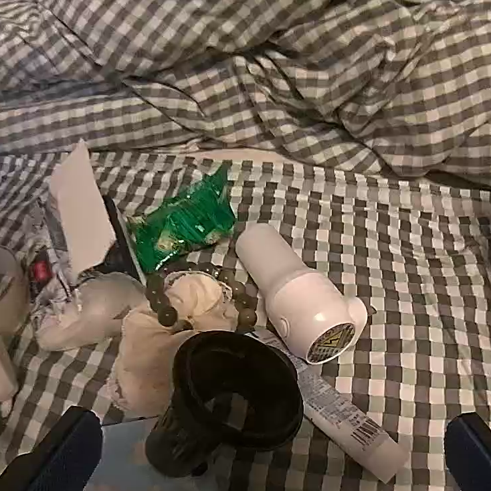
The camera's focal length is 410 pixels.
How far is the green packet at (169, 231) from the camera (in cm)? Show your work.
Real size ≈ 7.6 cm
Endpoints: (135, 252), (228, 198)
Size in the image = √((228 - 135)² + (252 - 198)²) = 108 px
Distance from the camera = focal length · real size / size in the image = 410 · 7.6 / 108 = 28.9 cm
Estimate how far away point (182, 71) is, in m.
0.33
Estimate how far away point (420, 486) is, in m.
0.19
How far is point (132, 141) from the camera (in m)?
0.37
